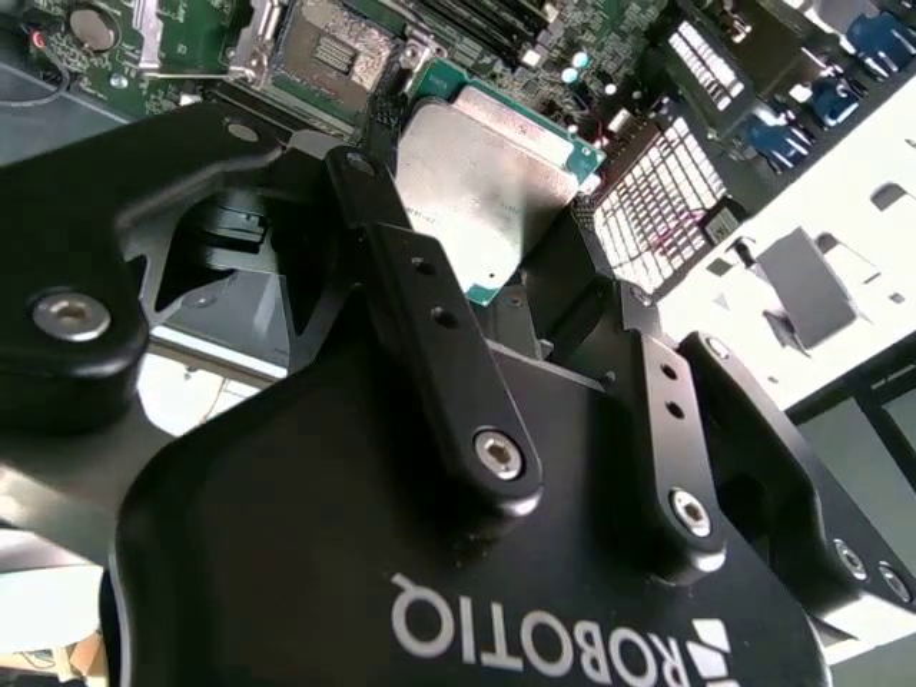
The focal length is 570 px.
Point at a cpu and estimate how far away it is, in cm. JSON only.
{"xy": [478, 173], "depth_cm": 14.5}
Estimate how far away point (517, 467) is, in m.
0.070
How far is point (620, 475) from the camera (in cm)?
8.7
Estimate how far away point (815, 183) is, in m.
0.190
